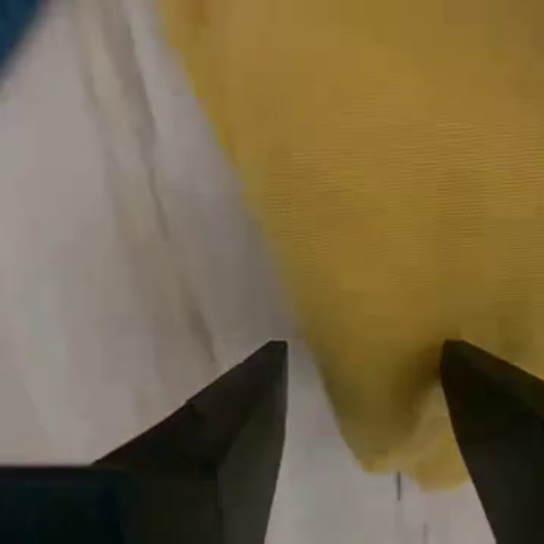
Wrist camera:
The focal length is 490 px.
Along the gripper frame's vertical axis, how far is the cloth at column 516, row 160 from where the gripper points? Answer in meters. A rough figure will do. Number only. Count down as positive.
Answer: -0.04
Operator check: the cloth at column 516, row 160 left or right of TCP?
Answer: right
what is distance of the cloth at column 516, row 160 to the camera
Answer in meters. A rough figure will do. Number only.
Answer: 0.10
